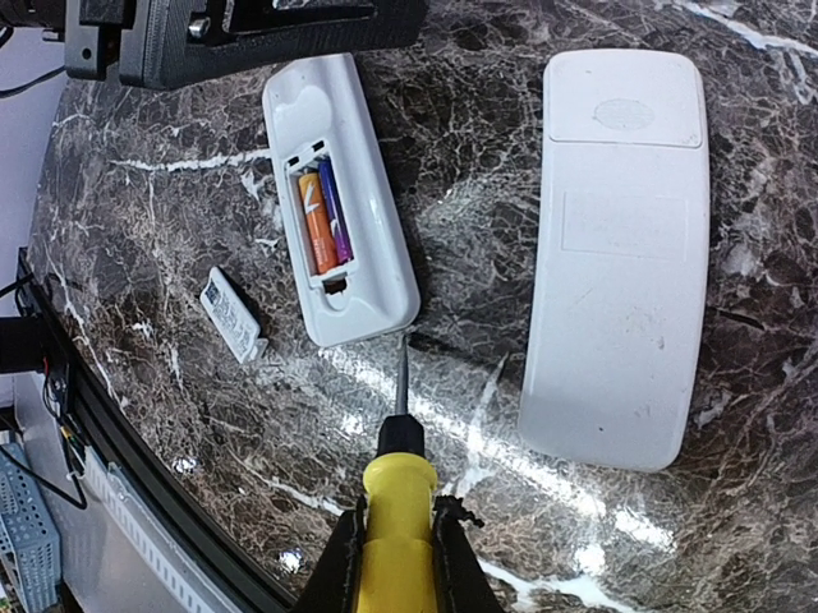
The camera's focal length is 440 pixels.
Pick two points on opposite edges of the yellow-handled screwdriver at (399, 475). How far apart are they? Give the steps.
Actual span ≈ 1.8 cm
Edges: (364, 475), (436, 475)
Apparent span = 436 - 364 = 72 px
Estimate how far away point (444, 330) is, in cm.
16.3
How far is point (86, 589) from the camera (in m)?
0.421
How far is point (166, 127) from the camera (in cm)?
25.7
